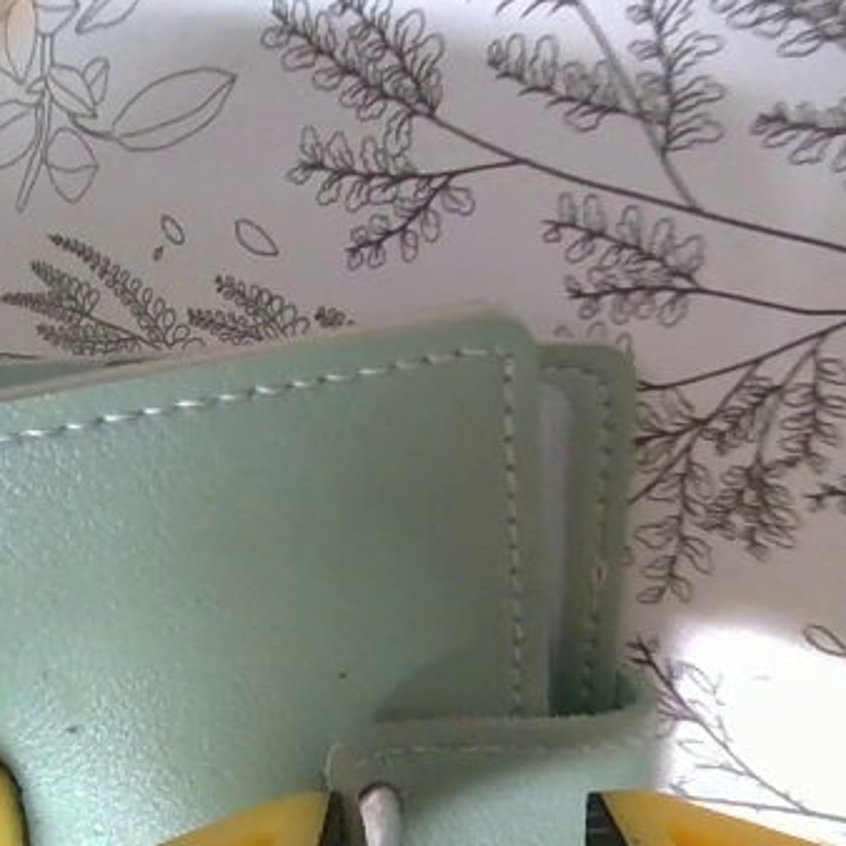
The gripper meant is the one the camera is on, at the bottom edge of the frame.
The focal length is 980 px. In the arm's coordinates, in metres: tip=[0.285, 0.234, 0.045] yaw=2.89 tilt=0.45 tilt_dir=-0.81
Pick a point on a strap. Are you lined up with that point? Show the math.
Strap: pixel (494, 769)
Going straight down, the gripper lands at: (477, 834)
Error right in the picture ≈ 0.000 m
Error up in the picture ≈ 0.006 m
Picture right, in the arm's axes = (cos(yaw), sin(yaw)) = (cos(2.89), sin(2.89)) = (-0.969, 0.249)
Picture up, in the arm's axes = (-sin(yaw), cos(yaw)) = (-0.249, -0.969)
Move = error right * picture right + error up * picture up = 0.000 * (-0.969, 0.249) + 0.006 * (-0.249, -0.969) = (-0.001, -0.006) m
Target = tip + move = (0.285, 0.234) + (-0.001, -0.006) = (0.284, 0.228) m
Length of the move = sqrt((-0.001)^2 + (-0.006)^2) = 0.006 m
Lined up (within 0.02 m)? 0.006 < 0.02, so yes
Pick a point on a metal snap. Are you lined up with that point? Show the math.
Metal snap: pixel (376, 824)
Going straight down, the gripper lands at: (477, 834)
Error right in the picture ≈ -0.008 m
Error up in the picture ≈ 0.003 m
Picture right, in the arm's axes = (cos(yaw), sin(yaw)) = (cos(2.89), sin(2.89)) = (-0.969, 0.249)
Picture up, in the arm's axes = (-sin(yaw), cos(yaw)) = (-0.249, -0.969)
Move = error right * picture right + error up * picture up = -0.008 * (-0.969, 0.249) + 0.003 * (-0.249, -0.969) = (0.007, -0.005) m
Target = tip + move = (0.285, 0.234) + (0.007, -0.005) = (0.292, 0.229) m
Length of the move = sqrt(0.007^2 + (-0.005)^2) = 0.009 m
Lined up (within 0.02 m)? 0.009 < 0.02, so yes
